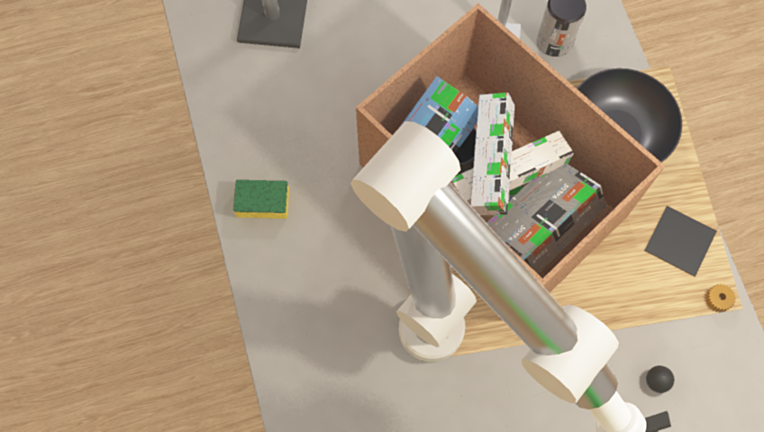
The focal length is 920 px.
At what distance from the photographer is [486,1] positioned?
1688 millimetres

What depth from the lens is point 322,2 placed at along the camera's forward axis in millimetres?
1688

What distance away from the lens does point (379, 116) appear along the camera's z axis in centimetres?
145.5

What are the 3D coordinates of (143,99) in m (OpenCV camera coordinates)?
(-0.616, -0.302, 2.382)

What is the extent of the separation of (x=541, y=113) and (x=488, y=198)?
0.756 feet

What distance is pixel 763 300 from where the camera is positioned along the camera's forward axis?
7.225ft

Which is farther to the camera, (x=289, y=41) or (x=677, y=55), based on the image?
(x=677, y=55)

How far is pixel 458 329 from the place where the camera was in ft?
4.745

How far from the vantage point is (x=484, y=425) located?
56.44 inches

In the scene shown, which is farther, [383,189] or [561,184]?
[561,184]

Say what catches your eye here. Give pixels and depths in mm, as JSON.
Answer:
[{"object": "ball", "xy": [659, 379], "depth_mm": 1416}, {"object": "box", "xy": [549, 215], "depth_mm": 1430}]

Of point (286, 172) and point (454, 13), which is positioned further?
point (454, 13)

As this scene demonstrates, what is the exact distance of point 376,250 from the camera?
1.529m

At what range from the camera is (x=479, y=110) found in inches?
55.73

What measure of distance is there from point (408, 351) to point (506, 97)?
0.426 m

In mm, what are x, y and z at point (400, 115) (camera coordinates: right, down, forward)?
(31, -166, 1527)

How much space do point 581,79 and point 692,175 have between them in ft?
0.831

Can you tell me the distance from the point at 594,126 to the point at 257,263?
0.583 metres
